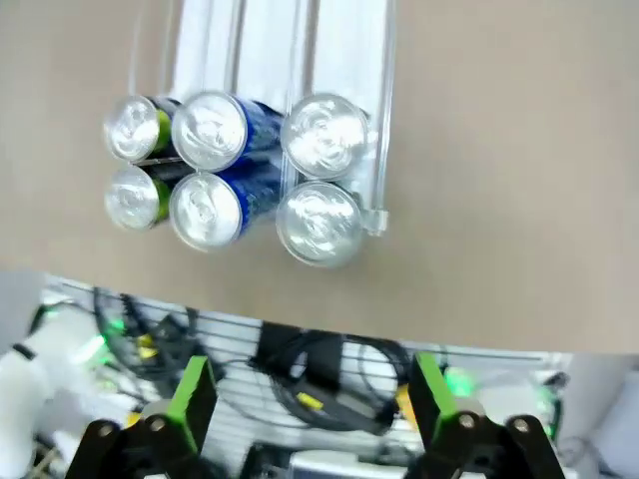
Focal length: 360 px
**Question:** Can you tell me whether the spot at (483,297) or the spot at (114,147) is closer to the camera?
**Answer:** spot at (114,147)

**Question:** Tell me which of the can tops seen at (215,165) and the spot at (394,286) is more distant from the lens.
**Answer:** spot at (394,286)

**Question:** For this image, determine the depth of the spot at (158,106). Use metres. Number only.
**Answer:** 0.236

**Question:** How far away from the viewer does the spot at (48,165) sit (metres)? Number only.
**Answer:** 0.392

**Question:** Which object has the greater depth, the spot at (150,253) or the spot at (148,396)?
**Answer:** spot at (148,396)

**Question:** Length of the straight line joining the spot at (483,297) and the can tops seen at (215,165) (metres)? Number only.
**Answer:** 0.302

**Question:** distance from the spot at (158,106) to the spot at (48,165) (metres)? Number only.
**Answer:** 0.300

